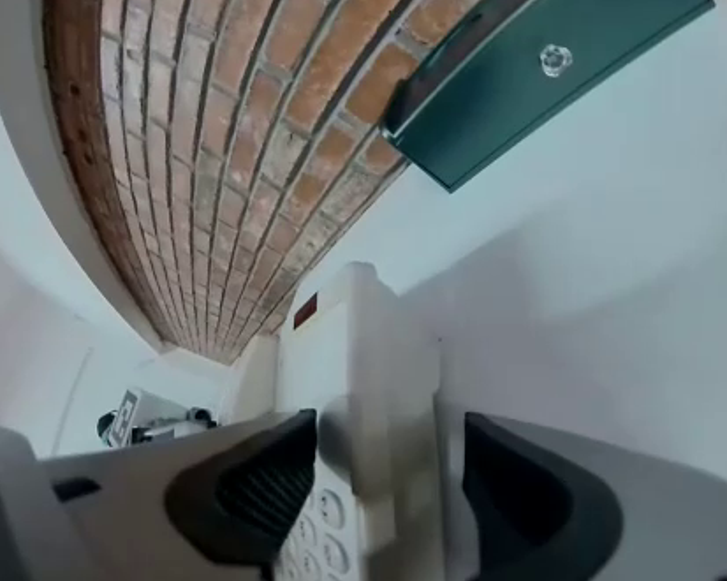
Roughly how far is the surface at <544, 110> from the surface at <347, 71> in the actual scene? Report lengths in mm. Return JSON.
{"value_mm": 233}

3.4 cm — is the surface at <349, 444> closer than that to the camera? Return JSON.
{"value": false}

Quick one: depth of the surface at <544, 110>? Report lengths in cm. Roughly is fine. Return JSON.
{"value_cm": 13}

